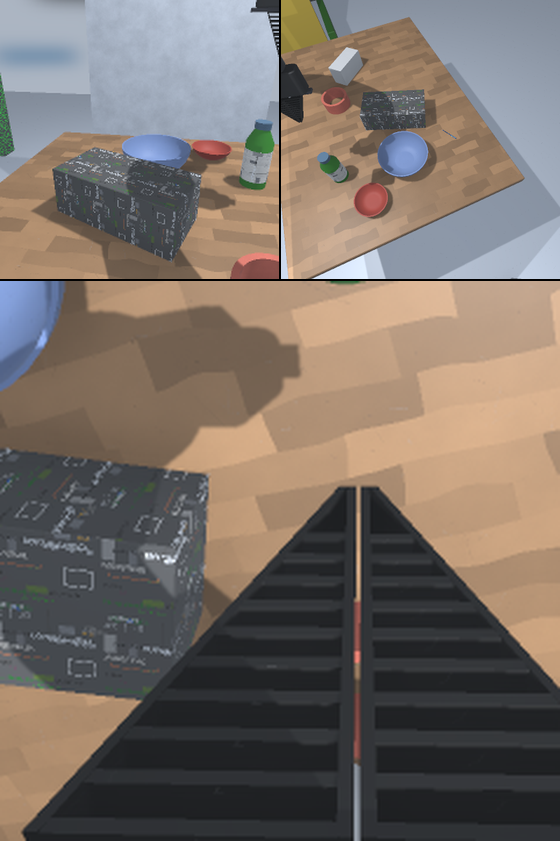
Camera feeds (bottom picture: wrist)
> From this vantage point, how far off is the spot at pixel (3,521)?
~355 millimeters
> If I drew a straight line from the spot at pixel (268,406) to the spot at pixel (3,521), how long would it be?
~150 millimeters
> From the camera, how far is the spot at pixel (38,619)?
~382 millimeters
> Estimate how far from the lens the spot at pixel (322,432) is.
~390 millimeters
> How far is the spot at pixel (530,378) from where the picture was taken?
~357 millimeters
